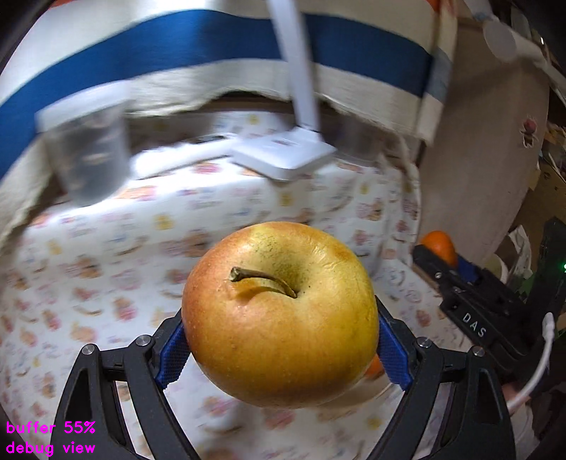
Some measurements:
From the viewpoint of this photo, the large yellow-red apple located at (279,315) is 6.9 centimeters away.
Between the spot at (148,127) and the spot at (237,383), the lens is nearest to the spot at (237,383).
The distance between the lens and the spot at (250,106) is 27.2 centimeters.
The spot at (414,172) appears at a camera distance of 31.2 centimeters.
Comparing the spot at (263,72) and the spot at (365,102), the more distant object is the spot at (263,72).
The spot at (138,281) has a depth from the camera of 20.7 centimeters.
